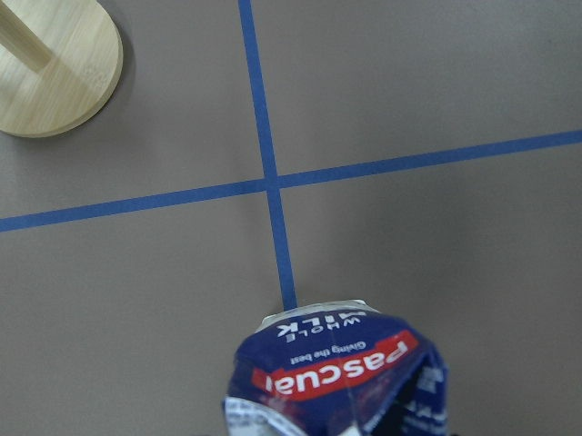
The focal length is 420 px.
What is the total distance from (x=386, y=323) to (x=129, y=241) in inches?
8.75

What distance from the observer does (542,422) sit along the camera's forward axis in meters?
0.288

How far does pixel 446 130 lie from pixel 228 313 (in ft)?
0.700

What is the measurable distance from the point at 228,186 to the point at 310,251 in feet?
0.256

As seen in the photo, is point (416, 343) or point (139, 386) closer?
point (416, 343)

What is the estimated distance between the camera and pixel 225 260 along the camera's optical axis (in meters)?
0.309

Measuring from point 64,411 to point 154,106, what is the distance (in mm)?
231

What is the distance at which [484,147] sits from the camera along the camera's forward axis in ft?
1.049

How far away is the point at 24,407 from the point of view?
0.969ft

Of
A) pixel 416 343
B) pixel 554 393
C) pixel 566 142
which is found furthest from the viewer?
pixel 566 142

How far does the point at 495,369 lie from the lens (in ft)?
0.965

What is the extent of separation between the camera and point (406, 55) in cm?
33.3

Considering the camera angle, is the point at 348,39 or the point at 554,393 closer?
the point at 554,393

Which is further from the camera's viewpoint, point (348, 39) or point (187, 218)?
point (348, 39)

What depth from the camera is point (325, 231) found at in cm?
31.1

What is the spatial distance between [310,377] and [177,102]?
0.846ft

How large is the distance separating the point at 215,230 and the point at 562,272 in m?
0.254

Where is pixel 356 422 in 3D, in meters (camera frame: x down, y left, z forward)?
(0.055, -0.018, 0.115)

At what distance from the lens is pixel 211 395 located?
295mm

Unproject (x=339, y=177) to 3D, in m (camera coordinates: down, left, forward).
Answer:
(-0.032, -0.036, 0.318)

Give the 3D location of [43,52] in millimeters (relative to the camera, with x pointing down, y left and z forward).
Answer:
(-126, 186, 316)

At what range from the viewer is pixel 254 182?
31.8 centimetres

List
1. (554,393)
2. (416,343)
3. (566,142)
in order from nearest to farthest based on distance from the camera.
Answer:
(416,343)
(554,393)
(566,142)
